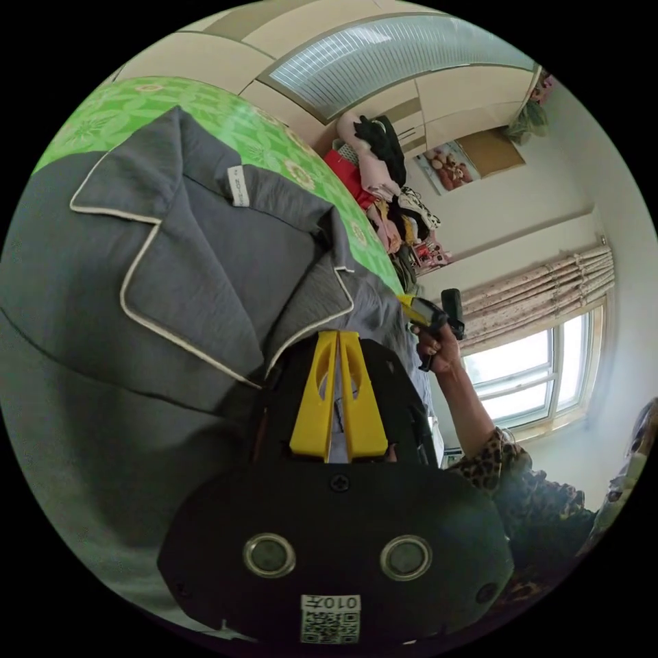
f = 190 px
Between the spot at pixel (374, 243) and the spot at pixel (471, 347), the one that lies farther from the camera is the spot at pixel (471, 347).
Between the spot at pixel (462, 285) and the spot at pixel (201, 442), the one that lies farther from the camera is the spot at pixel (462, 285).
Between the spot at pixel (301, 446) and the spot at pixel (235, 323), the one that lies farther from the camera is the spot at pixel (235, 323).
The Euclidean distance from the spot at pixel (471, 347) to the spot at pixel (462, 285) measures 57.5 centimeters.
